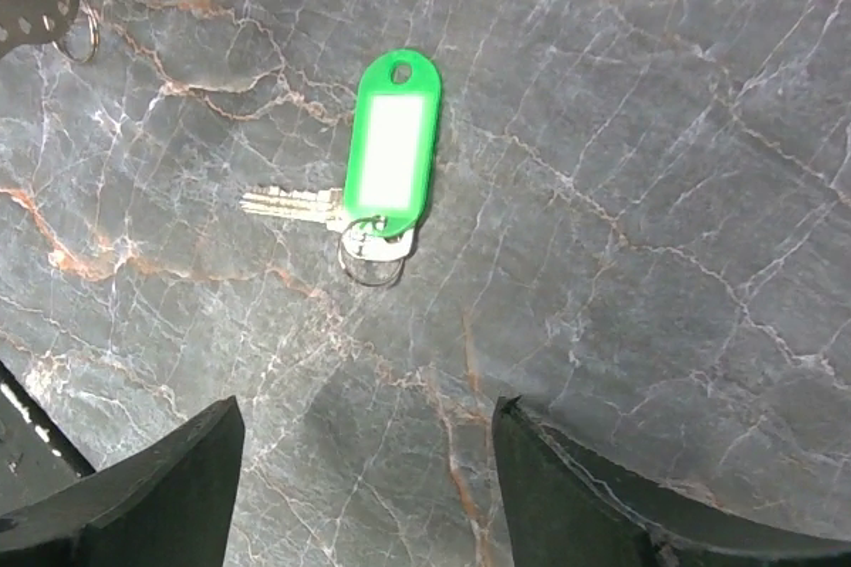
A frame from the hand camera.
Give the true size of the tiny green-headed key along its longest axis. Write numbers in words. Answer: Forty-eight millimetres.
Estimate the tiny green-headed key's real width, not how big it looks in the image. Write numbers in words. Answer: Twenty-one millimetres.
